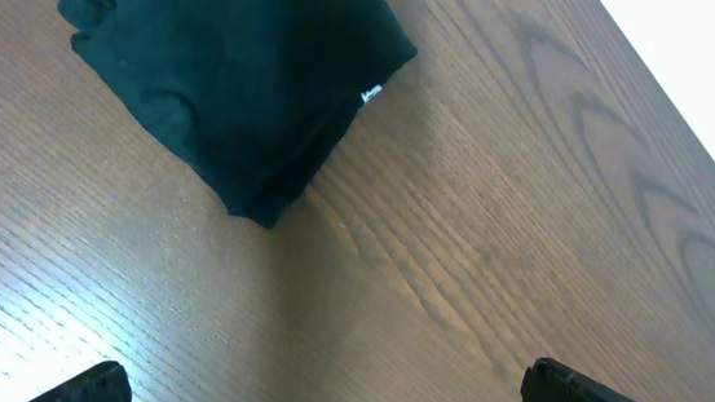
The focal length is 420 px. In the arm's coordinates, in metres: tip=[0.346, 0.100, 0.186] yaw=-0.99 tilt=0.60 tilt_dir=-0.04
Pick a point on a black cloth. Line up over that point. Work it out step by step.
Black cloth: pixel (239, 76)
Where the gripper would land: (214, 289)
Gap right in the image ≈ 0.009 m
Gap up in the image ≈ 0.130 m
Image right, in the arm's axes = (cos(yaw), sin(yaw)) = (cos(-0.99), sin(-0.99)) = (0.549, -0.836)
Image up, in the arm's axes = (-sin(yaw), cos(yaw)) = (0.836, 0.549)
Move = gap right × image right + gap up × image up = 0.009 × (0.549, -0.836) + 0.130 × (0.836, 0.549) = (0.114, 0.064) m
Target = tip + move = (0.346, 0.100) + (0.114, 0.064) = (0.460, 0.164) m
Distance to move = √(0.114² + 0.064²) = 0.131 m
Already lined up (within 0.02 m)? 0.131 ≥ 0.02, so no
